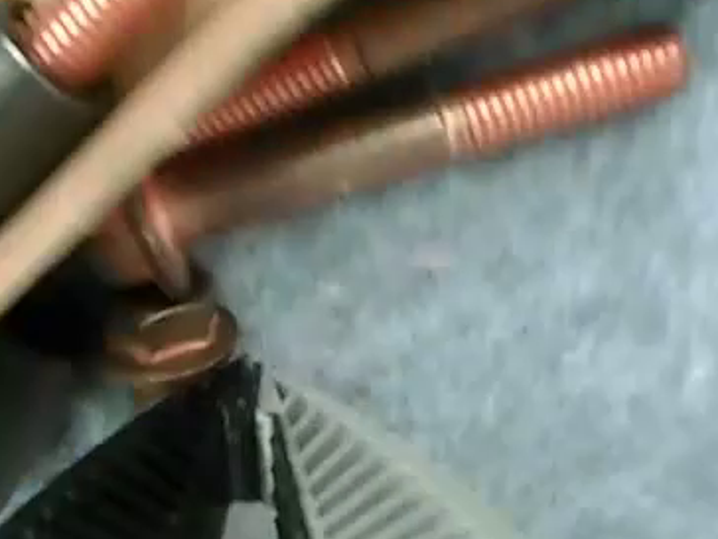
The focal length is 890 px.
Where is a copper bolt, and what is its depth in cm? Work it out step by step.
Position in the image: (210, 190)
Opposite edges: (92, 257), (664, 29)
Size in pixels = √((664 − 92)² + (257 − 29)²) = 616 px
Real size ≈ 8.1 cm
Depth = focal length × real size ÷ size in pixels = 890 × 8.1 ÷ 616 = 11.7 cm
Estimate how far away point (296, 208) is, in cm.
12.2
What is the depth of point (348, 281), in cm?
12.9
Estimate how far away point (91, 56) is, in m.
0.103
